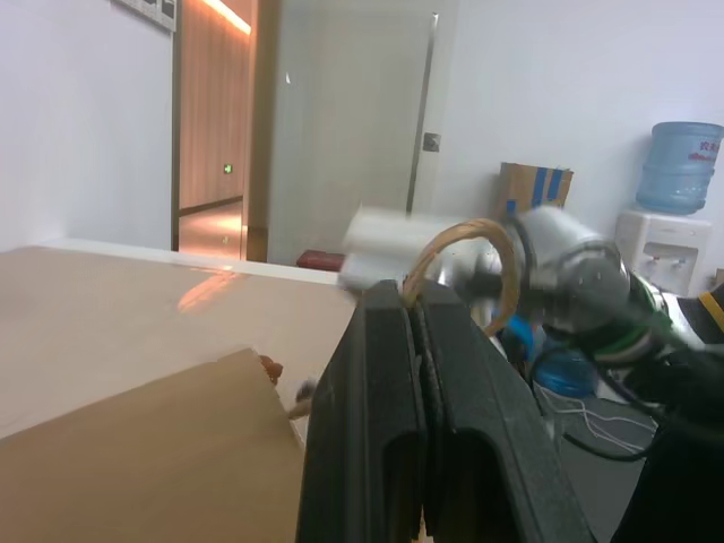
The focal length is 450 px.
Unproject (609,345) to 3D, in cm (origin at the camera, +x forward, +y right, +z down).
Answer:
(30.2, 16.7, 5.0)

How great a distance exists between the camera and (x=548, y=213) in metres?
0.309

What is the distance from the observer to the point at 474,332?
0.072 m

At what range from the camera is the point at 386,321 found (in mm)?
75

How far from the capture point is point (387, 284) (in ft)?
0.295

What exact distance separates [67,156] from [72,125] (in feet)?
0.199

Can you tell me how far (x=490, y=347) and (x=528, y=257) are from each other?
236 mm

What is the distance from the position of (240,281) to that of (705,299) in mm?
635

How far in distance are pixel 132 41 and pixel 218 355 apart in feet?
2.685

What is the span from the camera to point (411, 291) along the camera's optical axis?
8.5 cm

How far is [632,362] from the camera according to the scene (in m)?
0.304

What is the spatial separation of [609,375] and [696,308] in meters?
0.082

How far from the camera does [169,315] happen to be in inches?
22.68

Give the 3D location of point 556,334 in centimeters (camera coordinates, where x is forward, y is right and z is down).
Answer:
(30.6, 13.2, 4.3)

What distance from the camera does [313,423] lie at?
6.5 cm

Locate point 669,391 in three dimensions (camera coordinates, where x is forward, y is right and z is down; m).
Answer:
(0.298, 0.206, 0.081)

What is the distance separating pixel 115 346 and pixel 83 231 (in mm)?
548

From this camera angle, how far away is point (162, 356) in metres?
0.461
